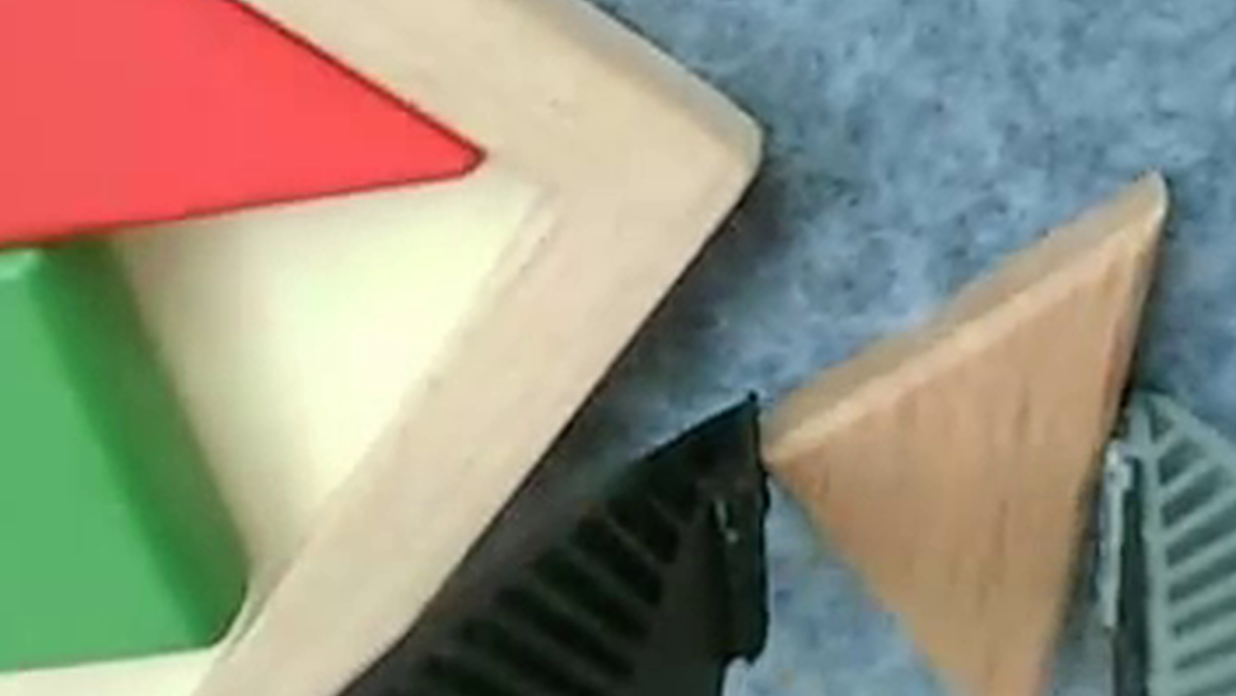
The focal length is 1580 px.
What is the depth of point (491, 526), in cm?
12.7
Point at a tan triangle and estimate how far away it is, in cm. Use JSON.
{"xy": [940, 456], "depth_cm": 11.3}
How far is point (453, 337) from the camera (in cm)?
11.6
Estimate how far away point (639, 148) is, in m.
0.102
